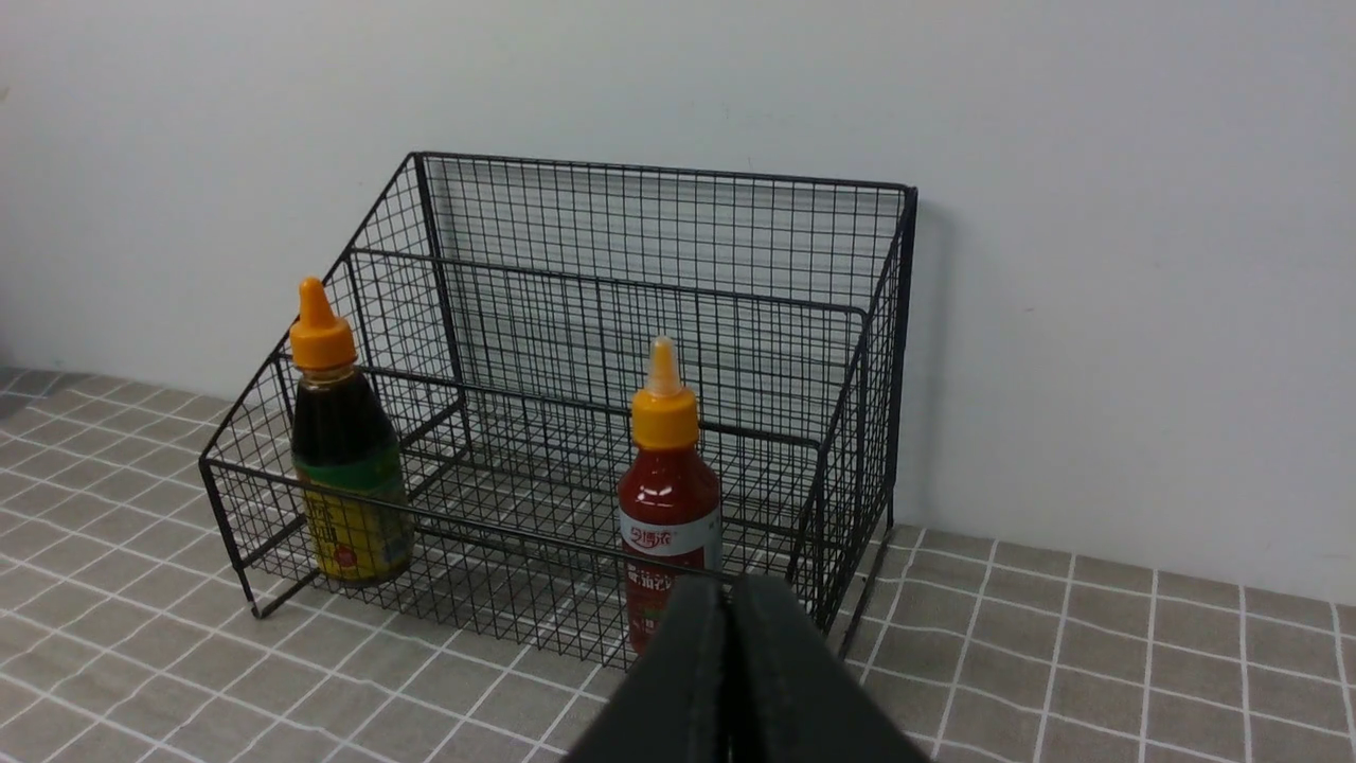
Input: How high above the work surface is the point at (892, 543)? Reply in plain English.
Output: It's 0.0cm up.
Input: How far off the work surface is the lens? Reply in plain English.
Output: The camera is at 40.4cm.
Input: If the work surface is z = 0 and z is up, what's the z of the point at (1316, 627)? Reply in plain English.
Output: Its height is 0.0cm.
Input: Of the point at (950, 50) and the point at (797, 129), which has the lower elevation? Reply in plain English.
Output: The point at (797, 129) is lower.
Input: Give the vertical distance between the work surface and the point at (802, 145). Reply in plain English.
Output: Its height is 26.3cm.
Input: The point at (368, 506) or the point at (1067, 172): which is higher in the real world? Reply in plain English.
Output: It's the point at (1067, 172).
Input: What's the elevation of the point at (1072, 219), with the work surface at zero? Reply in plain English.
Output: Its height is 22.5cm.
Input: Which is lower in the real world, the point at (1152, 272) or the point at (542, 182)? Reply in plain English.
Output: The point at (1152, 272) is lower.
